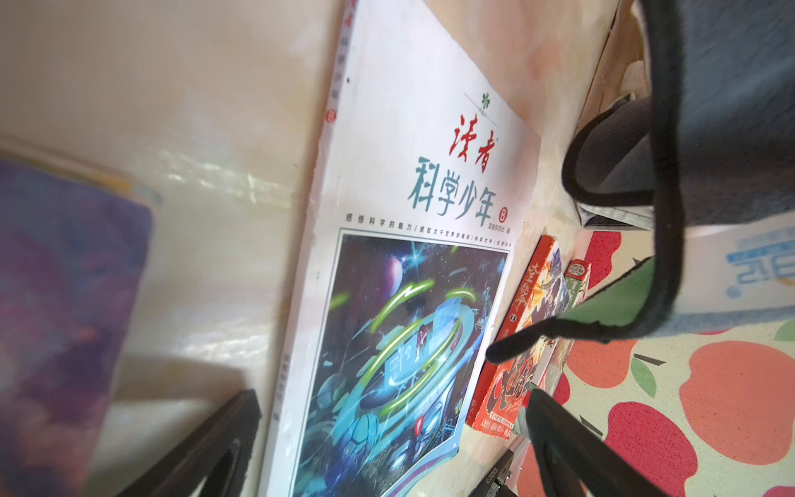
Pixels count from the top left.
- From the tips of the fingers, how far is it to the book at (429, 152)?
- Roughly 9.9 cm
